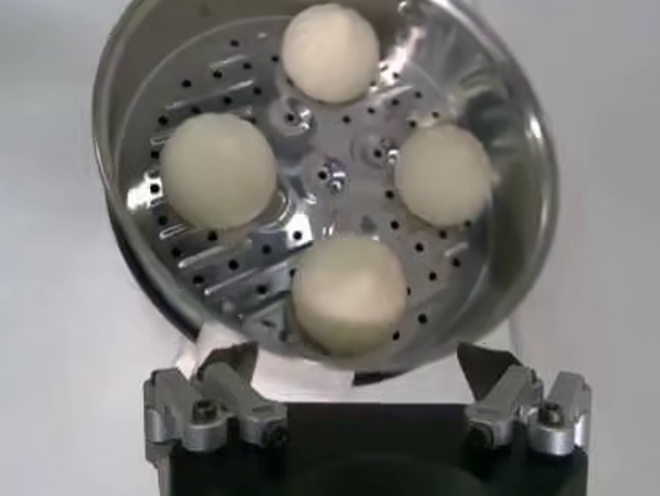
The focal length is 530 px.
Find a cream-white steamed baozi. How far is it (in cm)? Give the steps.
Location: (331, 42)
Opposite edges: (325, 101), (335, 4)
Span in pixels = sqrt((335 - 325)^2 + (101 - 4)^2) = 98 px
Real span ≈ 6.9 cm
Distance = focal length * real span / span in pixels = 530 * 6.9 / 98 = 37.3 cm
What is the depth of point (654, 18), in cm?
75.7
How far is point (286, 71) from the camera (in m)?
0.393
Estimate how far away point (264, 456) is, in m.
0.144
